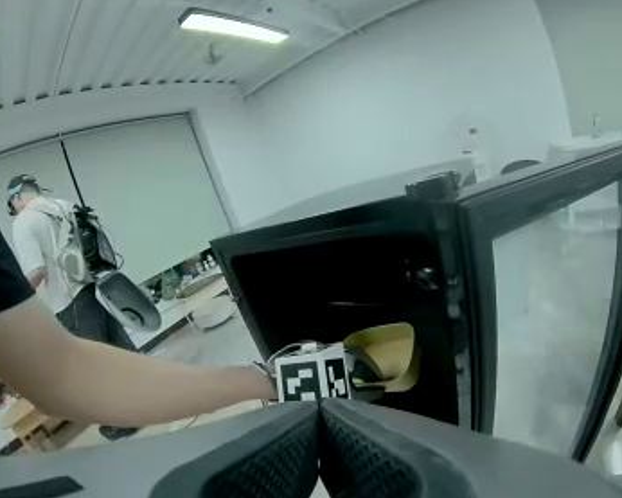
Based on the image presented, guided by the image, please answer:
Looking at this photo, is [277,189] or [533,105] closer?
[533,105]

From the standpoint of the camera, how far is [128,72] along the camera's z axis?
101.47 inches

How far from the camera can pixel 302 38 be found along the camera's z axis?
327.7 cm

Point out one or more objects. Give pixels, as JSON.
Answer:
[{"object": "container", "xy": [387, 347]}]

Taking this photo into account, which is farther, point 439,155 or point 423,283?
point 439,155

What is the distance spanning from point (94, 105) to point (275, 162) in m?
2.712

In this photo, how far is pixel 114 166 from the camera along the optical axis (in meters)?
2.870

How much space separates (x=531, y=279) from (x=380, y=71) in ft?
12.216

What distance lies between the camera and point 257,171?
4.293 meters

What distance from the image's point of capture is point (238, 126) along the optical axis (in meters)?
4.047

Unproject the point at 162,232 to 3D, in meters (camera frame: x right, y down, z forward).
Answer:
(-1.915, -0.222, 3.305)

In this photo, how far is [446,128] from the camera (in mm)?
2904

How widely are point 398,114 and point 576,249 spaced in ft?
11.345

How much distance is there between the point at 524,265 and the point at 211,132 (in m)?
4.228

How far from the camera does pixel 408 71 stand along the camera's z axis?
290.3 centimetres

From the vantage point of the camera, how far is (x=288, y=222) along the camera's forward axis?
34.8 cm

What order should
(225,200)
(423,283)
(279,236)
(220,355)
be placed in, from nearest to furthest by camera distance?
(423,283) → (279,236) → (220,355) → (225,200)

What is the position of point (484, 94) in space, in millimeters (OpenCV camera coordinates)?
(1924, -1775, 2528)
